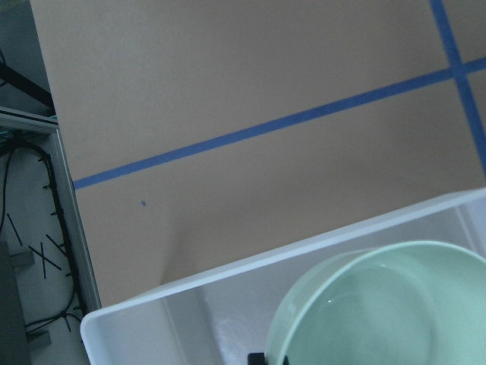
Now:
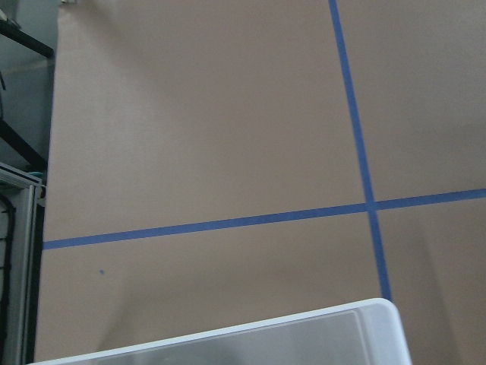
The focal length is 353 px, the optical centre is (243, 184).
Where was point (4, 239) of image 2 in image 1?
[48, 187]
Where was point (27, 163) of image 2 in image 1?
[47, 108]
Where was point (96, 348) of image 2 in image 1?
[160, 280]
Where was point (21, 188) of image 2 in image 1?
[48, 134]
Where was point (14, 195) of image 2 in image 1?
[44, 141]
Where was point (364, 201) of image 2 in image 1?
[449, 65]
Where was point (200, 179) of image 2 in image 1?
[232, 76]
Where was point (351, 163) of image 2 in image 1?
[426, 14]
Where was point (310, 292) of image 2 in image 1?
[388, 189]
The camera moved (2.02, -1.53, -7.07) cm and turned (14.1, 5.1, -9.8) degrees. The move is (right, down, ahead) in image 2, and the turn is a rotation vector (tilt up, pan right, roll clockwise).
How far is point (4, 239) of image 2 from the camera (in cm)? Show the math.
Match in image 1: (48, 187)
Lens distortion: small
With the camera's turn undone = (48, 187) rotated by (-14.1, -5.1, 9.8) degrees = (-5, 239)
Shift in x = -5 − 4 = -9 px, too small to triangulate
Depth ≈ 121.3 cm
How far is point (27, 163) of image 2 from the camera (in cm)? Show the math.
Match in image 1: (47, 108)
Lens distortion: small
With the camera's turn undone = (47, 108) rotated by (-14.1, -5.1, 9.8) degrees = (20, 159)
Shift in x = 20 − 27 = -7 px, too small to triangulate
Depth ≈ 138.7 cm
